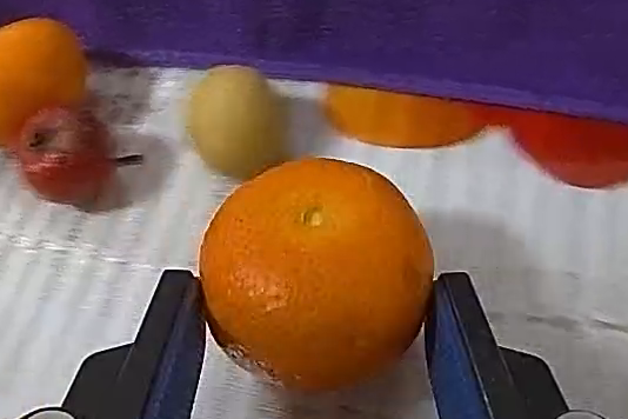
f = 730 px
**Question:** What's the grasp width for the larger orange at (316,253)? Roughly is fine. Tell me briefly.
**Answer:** It's about 4 centimeters across.

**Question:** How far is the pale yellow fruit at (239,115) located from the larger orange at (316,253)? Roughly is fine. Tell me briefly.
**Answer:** 6 centimeters

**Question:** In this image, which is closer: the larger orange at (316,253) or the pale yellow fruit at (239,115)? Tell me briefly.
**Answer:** The larger orange is closer to the camera.

